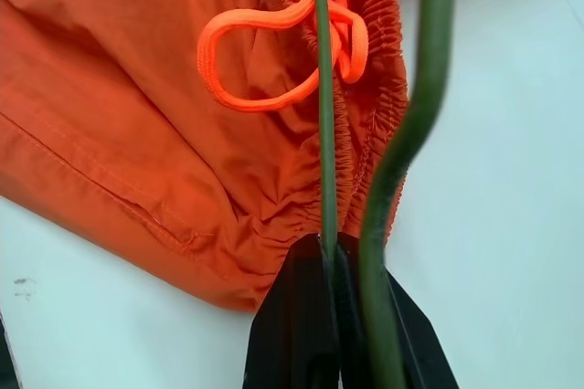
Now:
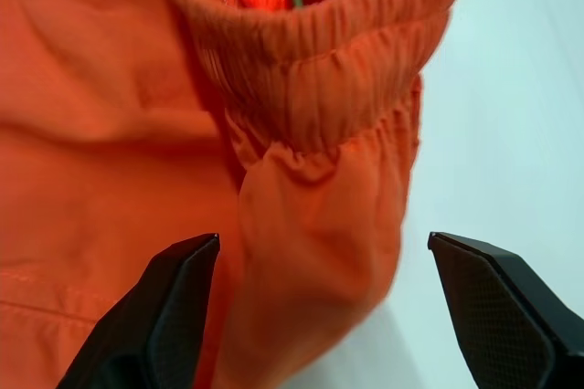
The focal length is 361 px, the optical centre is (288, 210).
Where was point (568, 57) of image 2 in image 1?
out of view
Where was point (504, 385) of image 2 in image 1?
on the gripper
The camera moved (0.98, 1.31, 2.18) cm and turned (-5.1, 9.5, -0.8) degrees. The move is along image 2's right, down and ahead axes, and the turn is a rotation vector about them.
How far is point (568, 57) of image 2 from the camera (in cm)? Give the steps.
Match in image 1: out of view, so can't triangulate
Depth by eye ≈ 26.6 cm
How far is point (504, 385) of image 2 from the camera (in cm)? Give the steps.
Match in image 1: it moves with the camera, so can't triangulate
Depth by eye ≈ 7.0 cm
